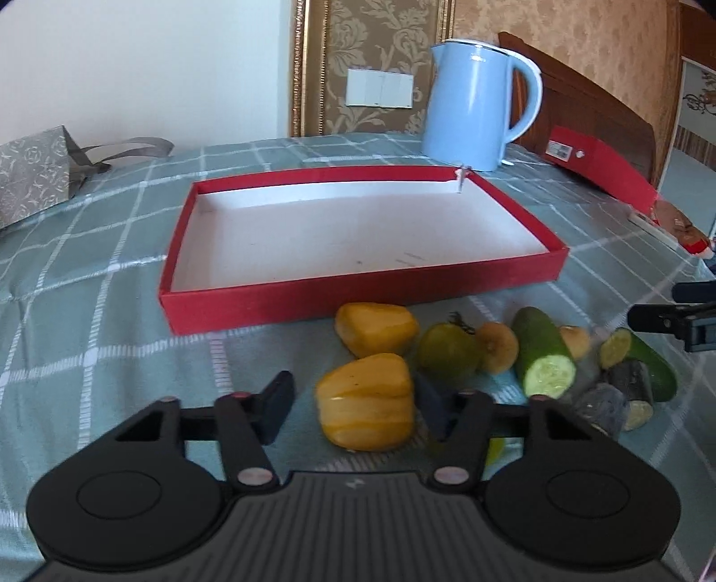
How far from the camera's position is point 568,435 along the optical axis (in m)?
0.073

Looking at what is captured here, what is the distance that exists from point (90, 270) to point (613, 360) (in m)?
0.415

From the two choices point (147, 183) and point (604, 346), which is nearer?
point (604, 346)

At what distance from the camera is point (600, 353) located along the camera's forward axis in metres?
0.192

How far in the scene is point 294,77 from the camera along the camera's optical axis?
1.870ft

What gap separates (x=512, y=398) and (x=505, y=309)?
8.4cm

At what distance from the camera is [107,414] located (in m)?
0.136

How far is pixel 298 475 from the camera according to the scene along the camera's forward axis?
0.198 feet

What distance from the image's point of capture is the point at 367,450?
0.139 m

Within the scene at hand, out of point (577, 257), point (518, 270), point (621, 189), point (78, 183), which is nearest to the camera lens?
point (518, 270)

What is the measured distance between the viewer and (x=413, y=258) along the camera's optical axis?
272mm

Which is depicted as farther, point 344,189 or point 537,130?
point 537,130

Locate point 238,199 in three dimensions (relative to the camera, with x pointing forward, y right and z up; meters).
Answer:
(0.319, -0.118, 0.100)

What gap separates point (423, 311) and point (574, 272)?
19.3 centimetres

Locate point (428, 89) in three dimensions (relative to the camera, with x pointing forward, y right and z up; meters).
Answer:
(0.714, 0.189, 0.526)

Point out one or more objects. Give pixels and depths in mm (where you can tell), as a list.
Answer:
- green tomato [448, 354]: 160 mm
- cut cucumber [542, 354]: 157 mm
- grey paper bag [31, 175]
- empty red tray [358, 294]: 202 mm
- red box [600, 166]: 532 mm
- blue kettle [475, 103]: 462 mm

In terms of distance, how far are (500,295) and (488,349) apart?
8.9cm

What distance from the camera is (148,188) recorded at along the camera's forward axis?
0.375 meters
